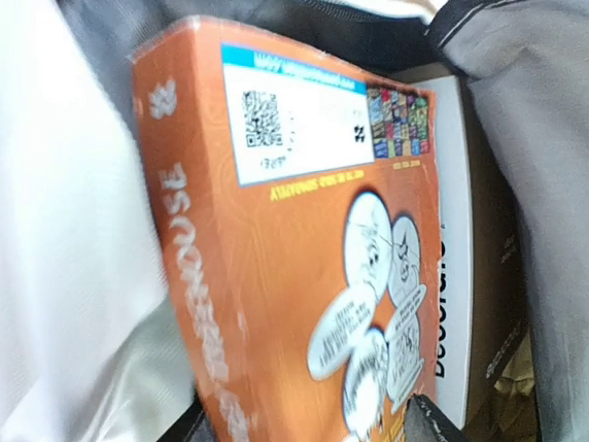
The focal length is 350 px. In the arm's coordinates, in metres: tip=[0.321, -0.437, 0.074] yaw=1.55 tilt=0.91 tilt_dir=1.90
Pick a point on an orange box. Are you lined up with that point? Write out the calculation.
Orange box: at (298, 228)
Spot straight below the gripper: (318, 410)
Offset right in the image ~ -0.004 m
Offset up in the image ~ 0.054 m
Image right, in the arm's axes = (cos(yaw), sin(yaw)) = (cos(1.55), sin(1.55)) = (0.021, 1.000)
Image up, in the arm's axes = (-sin(yaw), cos(yaw)) = (-1.000, 0.021)
Move = offset right * image right + offset up * image up = -0.004 * (0.021, 1.000) + 0.054 * (-1.000, 0.021) = (-0.054, -0.003) m
Goal = tip + move = (0.321, -0.437) + (-0.054, -0.003) = (0.267, -0.440) m
Length of the move = sqrt((-0.054)**2 + (-0.003)**2) = 0.054 m
Lined up (within 0.02 m)? 0.054 >= 0.02, so no
